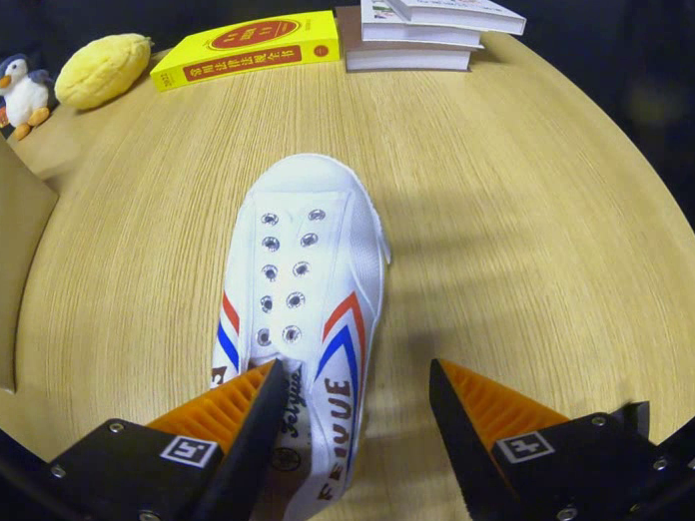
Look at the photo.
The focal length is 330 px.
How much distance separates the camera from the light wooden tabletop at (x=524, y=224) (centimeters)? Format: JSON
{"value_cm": 20.3}
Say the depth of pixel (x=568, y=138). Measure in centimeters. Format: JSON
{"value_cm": 24.6}
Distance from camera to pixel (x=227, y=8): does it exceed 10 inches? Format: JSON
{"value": true}
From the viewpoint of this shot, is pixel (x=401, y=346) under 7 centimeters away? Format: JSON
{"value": false}
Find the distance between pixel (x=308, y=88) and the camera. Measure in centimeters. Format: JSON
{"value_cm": 31.5}
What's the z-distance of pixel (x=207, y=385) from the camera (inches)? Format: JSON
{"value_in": 6.5}
